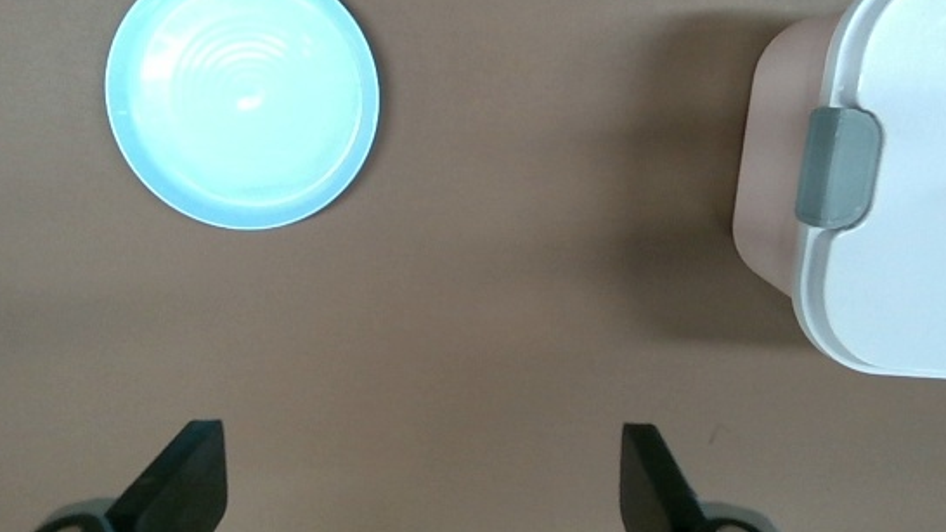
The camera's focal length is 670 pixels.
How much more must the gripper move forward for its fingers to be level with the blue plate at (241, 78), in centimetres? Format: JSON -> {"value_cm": 31.8}
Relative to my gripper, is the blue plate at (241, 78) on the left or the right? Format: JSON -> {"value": "left"}
